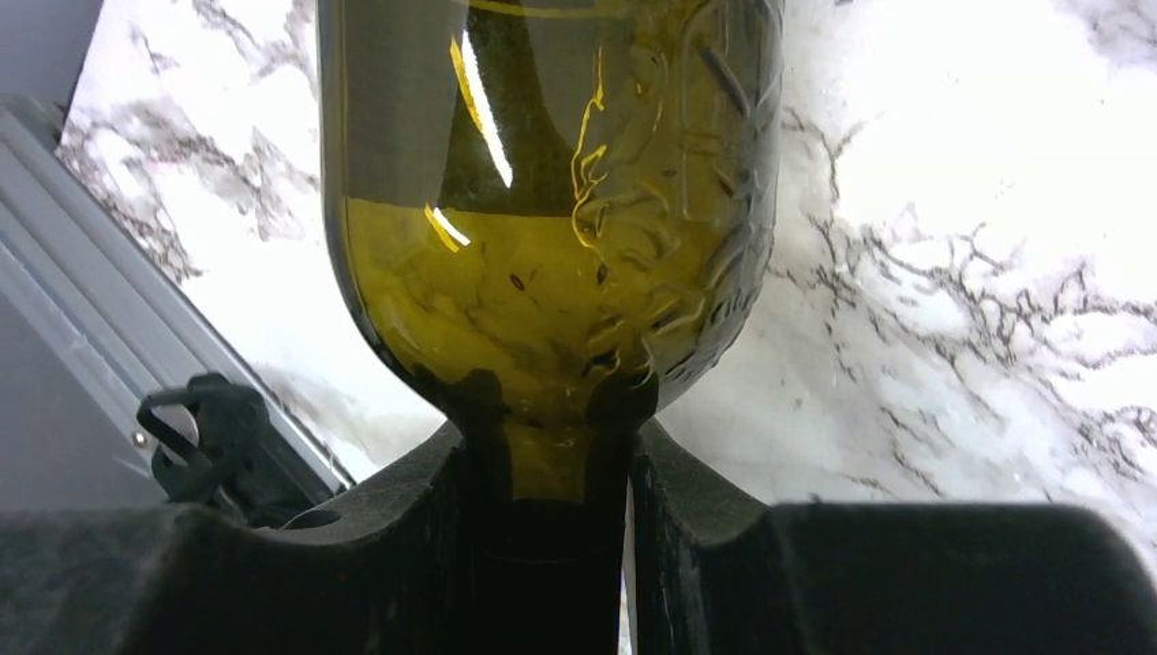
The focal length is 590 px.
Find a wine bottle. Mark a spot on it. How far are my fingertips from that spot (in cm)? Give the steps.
Where the fingertips would meet: pixel (561, 406), depth ~ 14.9 cm
Wine bottle: pixel (547, 128), depth ~ 7.9 cm
Ahead = object depth - fingertip depth = 7.9 - 14.9 = -7.0 cm
Right of the fingertips ~ 0.1 cm
Down from the fingertips ~ -4.6 cm
Straight-line distance = sqrt(ahead**2 + right**2 + down**2) = sqrt((-7.0)**2 + 0.1**2 + (-4.6)**2) = 8.4 cm
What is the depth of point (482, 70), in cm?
7.8
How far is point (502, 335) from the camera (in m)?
0.087
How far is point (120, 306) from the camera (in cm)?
29.5
